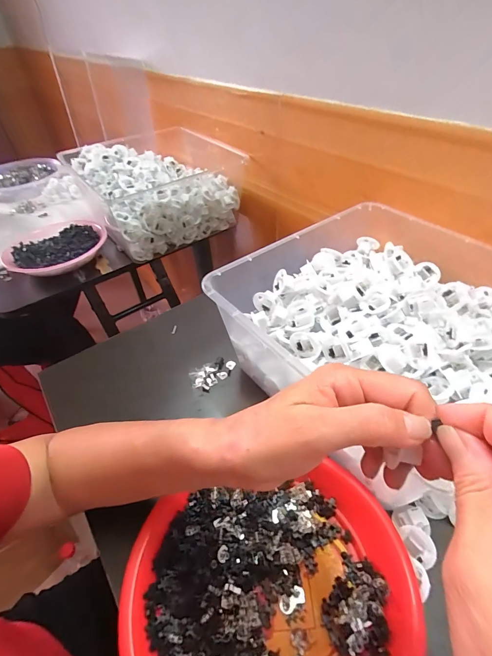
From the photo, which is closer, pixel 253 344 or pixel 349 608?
pixel 349 608

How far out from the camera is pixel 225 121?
25.93 inches

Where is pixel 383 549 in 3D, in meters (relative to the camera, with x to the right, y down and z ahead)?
(0.120, 0.194, 0.294)

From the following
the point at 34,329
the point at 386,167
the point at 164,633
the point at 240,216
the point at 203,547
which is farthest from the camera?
the point at 34,329

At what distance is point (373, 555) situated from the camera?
295mm

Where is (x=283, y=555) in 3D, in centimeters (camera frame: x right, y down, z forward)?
(3.3, 19.9, 29.5)

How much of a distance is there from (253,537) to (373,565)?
4.14 inches

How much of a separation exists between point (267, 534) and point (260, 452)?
0.598 feet

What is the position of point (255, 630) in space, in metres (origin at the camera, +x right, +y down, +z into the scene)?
(0.008, 0.236, 0.263)

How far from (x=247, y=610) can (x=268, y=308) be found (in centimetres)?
29.8

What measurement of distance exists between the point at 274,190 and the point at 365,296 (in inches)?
13.94

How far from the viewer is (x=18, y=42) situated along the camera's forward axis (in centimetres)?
133.2

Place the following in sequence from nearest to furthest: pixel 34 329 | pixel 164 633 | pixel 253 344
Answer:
pixel 164 633
pixel 253 344
pixel 34 329

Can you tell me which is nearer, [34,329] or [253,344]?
[253,344]

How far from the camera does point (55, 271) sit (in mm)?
608

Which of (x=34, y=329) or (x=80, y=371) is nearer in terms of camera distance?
(x=80, y=371)

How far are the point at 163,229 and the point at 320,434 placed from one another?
22.09 inches

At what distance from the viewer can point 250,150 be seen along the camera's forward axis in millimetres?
640

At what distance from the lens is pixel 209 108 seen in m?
0.665

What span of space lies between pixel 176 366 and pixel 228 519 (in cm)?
24.2

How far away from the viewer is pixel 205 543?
307 millimetres

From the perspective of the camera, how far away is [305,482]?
0.341 m

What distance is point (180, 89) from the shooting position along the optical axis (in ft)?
2.298
